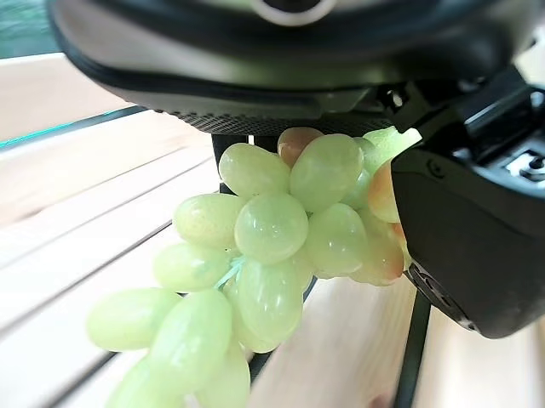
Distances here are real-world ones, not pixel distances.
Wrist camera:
the point at (311, 190)–the point at (192, 242) distance = 4.6 cm.
the point at (77, 322) z-depth = 15.9 cm.
depth at the point at (233, 77) = 5.3 cm.
